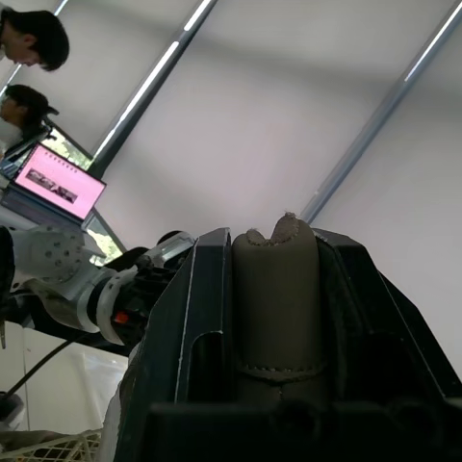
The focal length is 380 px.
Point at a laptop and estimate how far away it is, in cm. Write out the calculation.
Pixel: (53, 192)
Edges: (18, 172), (87, 215)
Span in pixels = √((87 - 18)² + (215 - 172)²) = 81 px
True span ≈ 31.1 cm
Distance from the camera = focal length × true span / span in pixels = 380 × 31.1 / 81 = 145.9 cm
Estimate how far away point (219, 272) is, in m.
0.07
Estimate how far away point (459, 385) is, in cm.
5.8
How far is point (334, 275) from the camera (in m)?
0.07
